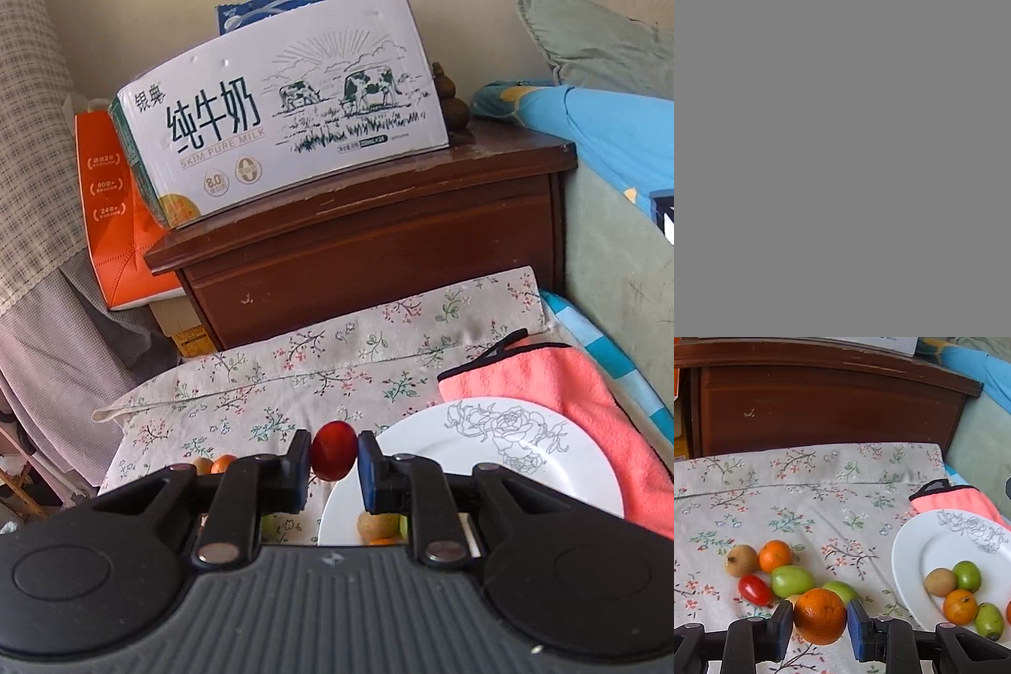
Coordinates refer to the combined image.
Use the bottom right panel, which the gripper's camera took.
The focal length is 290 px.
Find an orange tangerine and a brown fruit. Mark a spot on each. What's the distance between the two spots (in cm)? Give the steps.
Orange tangerine: at (820, 621), depth ~ 13.8 cm
Brown fruit: at (741, 560), depth ~ 23.3 cm
Gap across the image ~ 7.0 cm
Depth gap = 23.3 - 13.8 = 9.5 cm
Straight-line distance = sqrt(gap across the image**2 + depth gap**2) = sqrt(7.0**2 + 9.5**2) = 11.8 cm
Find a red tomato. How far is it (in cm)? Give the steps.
Location: (755, 589)
Edge pixels: (739, 579), (771, 603)
Size in the image = sqrt((771 - 739)**2 + (603 - 579)**2) = 40 px
True size ~ 3.2 cm
Distance from the camera = focal length * true size / size in the image = 290 * 3.2 / 40 = 23.2 cm
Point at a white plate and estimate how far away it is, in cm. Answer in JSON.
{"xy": [915, 548], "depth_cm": 28.7}
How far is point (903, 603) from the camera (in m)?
0.246
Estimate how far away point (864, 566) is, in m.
0.274
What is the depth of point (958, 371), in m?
0.460
